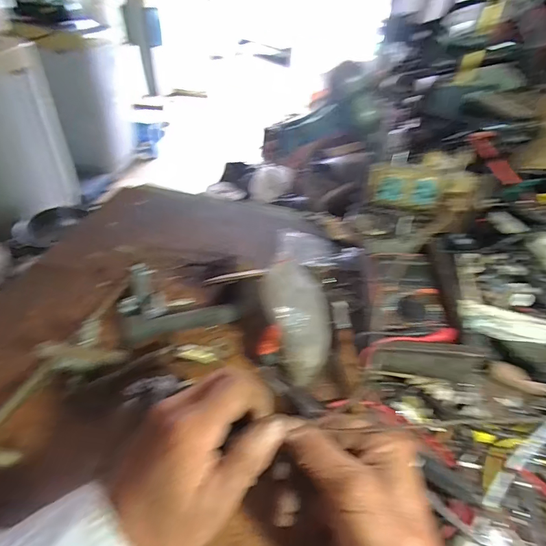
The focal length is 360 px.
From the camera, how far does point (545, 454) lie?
350 millimetres

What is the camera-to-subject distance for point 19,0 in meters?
1.682

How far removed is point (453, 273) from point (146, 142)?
8.646 ft

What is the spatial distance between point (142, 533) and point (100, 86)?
7.889 ft

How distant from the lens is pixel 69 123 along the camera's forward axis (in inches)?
74.10

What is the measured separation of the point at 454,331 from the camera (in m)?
0.400

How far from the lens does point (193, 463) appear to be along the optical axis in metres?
0.216

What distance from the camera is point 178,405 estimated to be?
23.8 cm

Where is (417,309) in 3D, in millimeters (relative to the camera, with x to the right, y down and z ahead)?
(173, 44, 434)

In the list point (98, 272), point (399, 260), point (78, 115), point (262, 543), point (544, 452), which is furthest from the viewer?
point (78, 115)

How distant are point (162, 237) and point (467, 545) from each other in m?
0.498

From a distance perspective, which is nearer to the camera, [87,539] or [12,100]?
[87,539]

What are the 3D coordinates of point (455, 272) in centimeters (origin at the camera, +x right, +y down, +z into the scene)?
(25.8, -0.1, 51.5)

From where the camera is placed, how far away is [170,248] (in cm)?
53.9

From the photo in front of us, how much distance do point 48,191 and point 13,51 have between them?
55.9 centimetres

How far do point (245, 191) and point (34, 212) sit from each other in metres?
1.031

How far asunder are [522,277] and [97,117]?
2.257m

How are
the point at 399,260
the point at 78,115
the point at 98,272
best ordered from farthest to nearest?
the point at 78,115 → the point at 399,260 → the point at 98,272

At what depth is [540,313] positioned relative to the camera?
459 mm

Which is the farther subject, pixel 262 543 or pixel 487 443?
pixel 487 443

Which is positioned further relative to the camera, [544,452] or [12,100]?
[12,100]

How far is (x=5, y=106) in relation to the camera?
4.641 feet

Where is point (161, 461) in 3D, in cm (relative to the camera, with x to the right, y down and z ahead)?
(-6.6, 11.2, 21.7)
